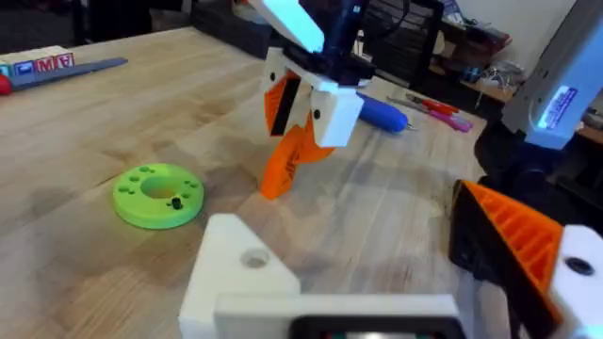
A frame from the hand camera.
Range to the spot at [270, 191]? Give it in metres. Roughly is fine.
I'd estimate 0.41 m.

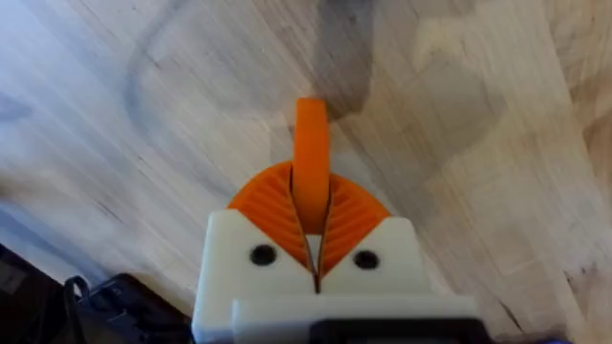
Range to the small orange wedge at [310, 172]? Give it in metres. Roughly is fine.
I'd estimate 0.19 m.

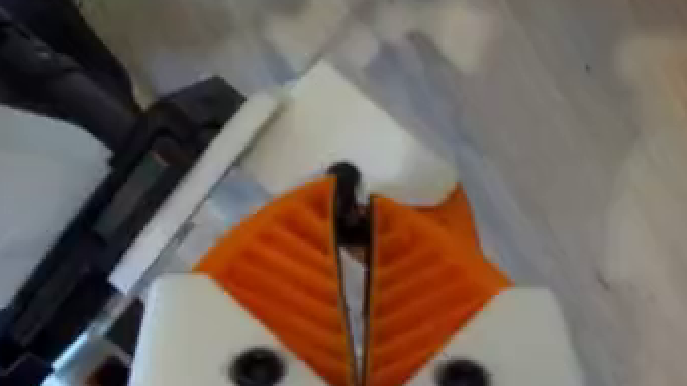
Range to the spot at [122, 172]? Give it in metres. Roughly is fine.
I'd estimate 0.20 m.

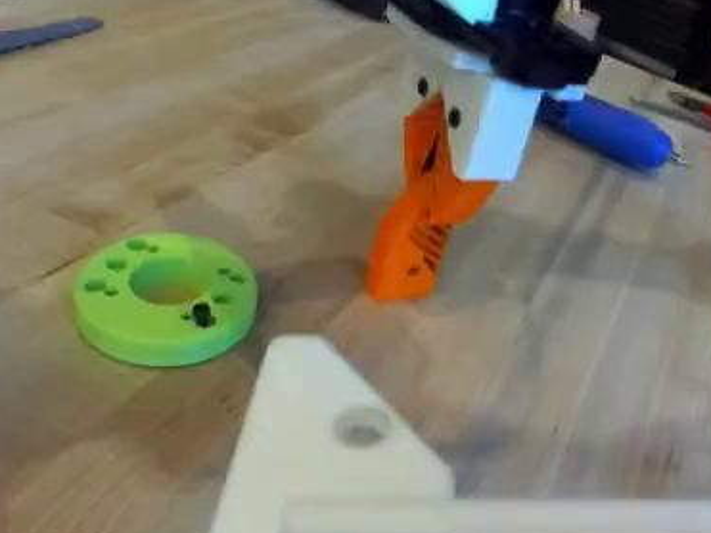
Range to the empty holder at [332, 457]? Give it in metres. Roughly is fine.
I'd estimate 0.11 m.

